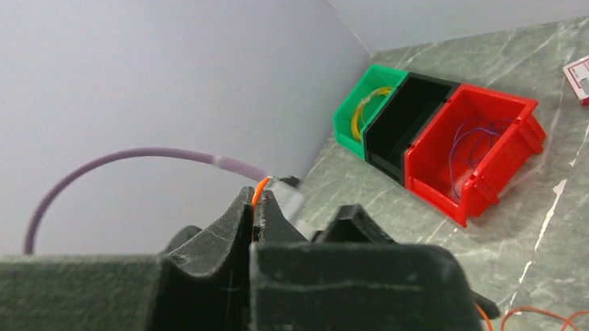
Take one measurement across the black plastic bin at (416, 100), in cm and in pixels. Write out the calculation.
Actual size ≈ 18.1 cm
Opposite edges: (378, 168), (429, 77)
Size in pixels = sqrt((429 - 378)^2 + (168 - 77)^2) = 104 px
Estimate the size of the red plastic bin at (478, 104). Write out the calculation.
Actual size ≈ 18.3 cm
Opposite edges: (431, 203), (518, 96)
Size in pixels = sqrt((518 - 431)^2 + (203 - 96)^2) = 138 px
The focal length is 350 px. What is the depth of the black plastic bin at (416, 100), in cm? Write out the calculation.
Distance from the camera = focal length * actual size / size in pixels = 350 * 18.1 / 104 = 60.9 cm
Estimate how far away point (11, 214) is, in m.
0.599
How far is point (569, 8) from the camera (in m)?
0.526
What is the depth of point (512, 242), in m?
0.440
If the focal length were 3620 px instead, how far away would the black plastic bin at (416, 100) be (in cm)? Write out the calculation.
Distance from the camera = focal length * actual size / size in pixels = 3620 * 18.1 / 104 = 630.0 cm
